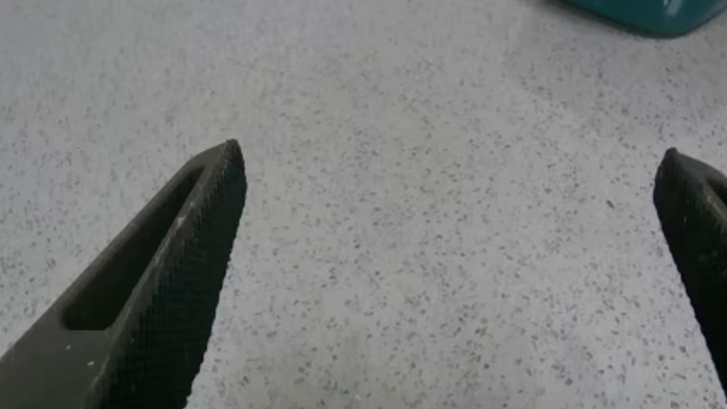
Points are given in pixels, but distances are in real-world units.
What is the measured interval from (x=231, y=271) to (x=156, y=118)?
17.8 centimetres

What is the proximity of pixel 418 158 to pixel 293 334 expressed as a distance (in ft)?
0.477

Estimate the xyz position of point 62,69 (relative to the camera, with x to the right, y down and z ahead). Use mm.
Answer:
(-275, -124, 519)

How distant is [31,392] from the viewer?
6.9 cm

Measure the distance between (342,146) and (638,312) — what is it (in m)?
0.217

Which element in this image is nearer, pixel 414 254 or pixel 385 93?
pixel 414 254

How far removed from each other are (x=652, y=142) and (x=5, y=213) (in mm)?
442

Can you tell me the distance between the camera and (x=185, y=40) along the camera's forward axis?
524mm

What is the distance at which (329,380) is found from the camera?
277mm

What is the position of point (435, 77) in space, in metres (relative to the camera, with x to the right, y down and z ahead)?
(0.057, -0.100, 0.431)

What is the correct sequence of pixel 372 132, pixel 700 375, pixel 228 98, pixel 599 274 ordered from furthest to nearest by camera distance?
1. pixel 228 98
2. pixel 372 132
3. pixel 599 274
4. pixel 700 375

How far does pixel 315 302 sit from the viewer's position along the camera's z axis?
30.9cm

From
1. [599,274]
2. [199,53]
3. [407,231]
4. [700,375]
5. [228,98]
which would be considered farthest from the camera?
[199,53]

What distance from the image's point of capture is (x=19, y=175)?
0.423 meters

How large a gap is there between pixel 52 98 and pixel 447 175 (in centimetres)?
35.5

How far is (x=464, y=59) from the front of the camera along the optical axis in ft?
1.454

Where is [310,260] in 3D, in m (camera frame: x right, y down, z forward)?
(-0.030, 0.033, 0.329)

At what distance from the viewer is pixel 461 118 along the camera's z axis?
395mm

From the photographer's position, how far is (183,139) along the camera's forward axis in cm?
42.4

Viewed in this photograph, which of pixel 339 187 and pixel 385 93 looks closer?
pixel 339 187

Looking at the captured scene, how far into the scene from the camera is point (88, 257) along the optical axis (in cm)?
35.6

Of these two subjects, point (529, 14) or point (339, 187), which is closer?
point (339, 187)

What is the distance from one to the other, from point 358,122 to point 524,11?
198 mm
